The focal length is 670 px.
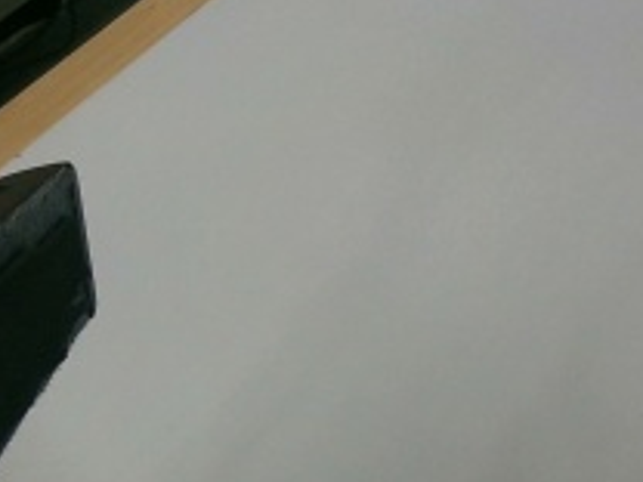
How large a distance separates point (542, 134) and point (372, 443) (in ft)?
0.440

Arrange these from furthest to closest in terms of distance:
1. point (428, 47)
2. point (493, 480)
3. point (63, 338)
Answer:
point (428, 47) > point (493, 480) > point (63, 338)

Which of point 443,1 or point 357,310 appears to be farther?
point 443,1

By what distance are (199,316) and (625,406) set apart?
14.4 cm

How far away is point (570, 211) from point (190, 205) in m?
0.154

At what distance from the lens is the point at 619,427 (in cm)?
17.7

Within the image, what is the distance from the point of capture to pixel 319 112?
30.1cm

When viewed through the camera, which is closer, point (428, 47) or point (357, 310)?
point (357, 310)

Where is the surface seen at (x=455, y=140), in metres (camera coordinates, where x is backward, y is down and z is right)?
(-0.264, -0.040, 0.054)

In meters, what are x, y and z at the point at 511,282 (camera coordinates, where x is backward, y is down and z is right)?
(-0.215, 0.013, 0.062)

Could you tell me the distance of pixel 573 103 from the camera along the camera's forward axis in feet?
0.845

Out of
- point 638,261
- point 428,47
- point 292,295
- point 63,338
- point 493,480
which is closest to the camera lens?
point 63,338

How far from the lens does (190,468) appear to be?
8.21 inches

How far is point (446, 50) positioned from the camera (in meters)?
0.303

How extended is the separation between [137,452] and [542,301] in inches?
5.40

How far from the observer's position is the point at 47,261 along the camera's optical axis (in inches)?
3.28

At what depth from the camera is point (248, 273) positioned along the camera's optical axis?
0.252m

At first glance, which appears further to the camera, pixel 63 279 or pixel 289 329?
pixel 289 329

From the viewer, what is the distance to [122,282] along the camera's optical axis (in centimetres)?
27.0

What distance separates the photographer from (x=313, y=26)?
0.350 metres

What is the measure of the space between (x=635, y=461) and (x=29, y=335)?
154 millimetres

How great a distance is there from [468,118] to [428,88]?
0.029 metres

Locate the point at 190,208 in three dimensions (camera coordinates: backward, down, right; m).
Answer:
(-0.286, -0.014, -0.055)
